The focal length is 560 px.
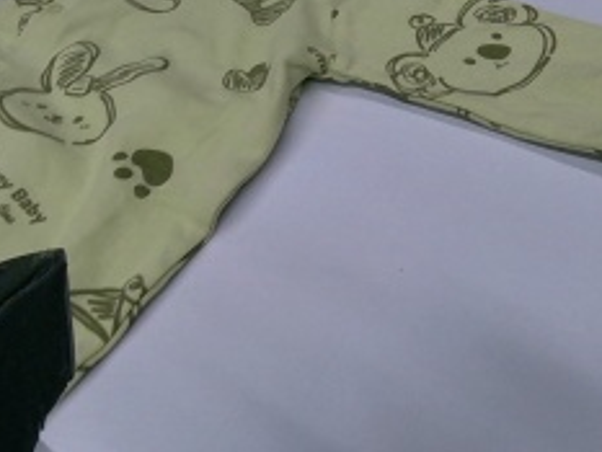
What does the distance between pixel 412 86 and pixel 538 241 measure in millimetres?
99

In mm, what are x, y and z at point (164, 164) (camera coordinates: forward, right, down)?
(248, -61, -28)

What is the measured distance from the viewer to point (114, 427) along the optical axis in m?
0.18

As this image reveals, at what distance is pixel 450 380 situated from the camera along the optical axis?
0.579 feet

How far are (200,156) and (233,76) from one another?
0.212ft

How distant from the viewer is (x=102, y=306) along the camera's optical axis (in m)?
0.21

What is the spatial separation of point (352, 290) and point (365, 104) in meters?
0.10

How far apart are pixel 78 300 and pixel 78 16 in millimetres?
213

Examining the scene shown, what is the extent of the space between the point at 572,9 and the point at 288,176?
0.593ft

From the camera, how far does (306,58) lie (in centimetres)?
28.4

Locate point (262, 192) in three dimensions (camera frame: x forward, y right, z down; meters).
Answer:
(0.241, -0.017, -0.014)

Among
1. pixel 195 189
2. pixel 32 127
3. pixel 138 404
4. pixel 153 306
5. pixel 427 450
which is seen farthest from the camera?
pixel 32 127

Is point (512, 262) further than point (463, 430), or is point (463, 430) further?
point (512, 262)

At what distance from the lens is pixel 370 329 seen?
192 mm

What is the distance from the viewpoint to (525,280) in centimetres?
19.5

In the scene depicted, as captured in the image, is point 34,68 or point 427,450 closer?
point 427,450

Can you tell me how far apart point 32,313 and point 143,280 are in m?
0.14

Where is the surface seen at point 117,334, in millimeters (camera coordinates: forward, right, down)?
(201, -66, 39)

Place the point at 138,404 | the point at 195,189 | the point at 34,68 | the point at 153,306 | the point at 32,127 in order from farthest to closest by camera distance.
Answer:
the point at 34,68 → the point at 32,127 → the point at 195,189 → the point at 153,306 → the point at 138,404

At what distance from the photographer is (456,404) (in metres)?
0.17

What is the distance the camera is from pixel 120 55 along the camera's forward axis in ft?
1.05

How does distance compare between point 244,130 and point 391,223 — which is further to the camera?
point 244,130

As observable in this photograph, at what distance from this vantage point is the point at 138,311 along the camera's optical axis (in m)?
0.21
